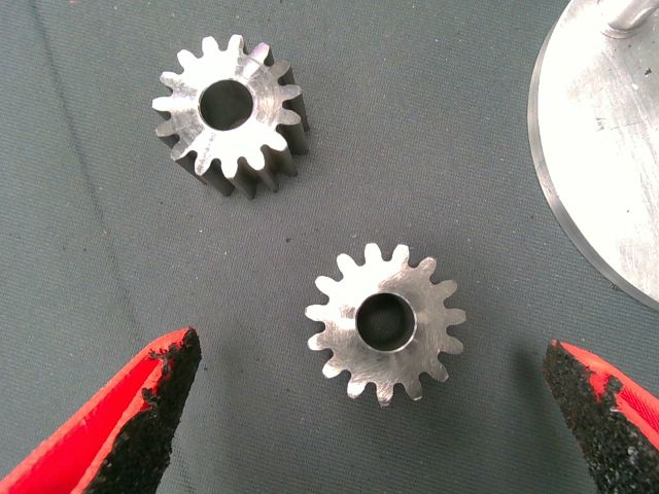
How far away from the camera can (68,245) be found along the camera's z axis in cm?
12.6

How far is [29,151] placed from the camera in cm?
13.0

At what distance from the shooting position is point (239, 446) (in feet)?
0.392

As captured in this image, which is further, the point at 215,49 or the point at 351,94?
the point at 351,94

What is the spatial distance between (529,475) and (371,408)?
5.2cm

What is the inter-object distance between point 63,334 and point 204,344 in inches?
1.76

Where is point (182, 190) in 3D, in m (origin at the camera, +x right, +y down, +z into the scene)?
(-0.049, -0.019, 0.128)

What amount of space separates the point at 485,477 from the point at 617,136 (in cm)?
11.2

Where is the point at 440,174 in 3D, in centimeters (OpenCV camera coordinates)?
(3.3, -2.5, 12.8)

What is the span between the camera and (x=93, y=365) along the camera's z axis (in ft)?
0.401

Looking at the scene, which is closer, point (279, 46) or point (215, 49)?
point (215, 49)

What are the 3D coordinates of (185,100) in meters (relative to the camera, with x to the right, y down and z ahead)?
(-0.041, -0.041, 0.107)

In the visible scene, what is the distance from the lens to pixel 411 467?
119 mm

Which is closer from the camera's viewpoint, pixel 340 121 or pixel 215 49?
pixel 215 49

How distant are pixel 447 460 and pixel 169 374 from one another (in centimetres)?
8.6

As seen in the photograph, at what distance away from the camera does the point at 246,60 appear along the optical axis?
0.108 m

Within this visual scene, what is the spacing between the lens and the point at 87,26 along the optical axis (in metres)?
0.135

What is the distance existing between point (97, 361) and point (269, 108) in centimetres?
9.3

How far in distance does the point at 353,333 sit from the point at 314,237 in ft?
0.125

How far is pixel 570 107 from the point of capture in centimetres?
12.3

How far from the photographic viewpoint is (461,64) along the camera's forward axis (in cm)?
13.2
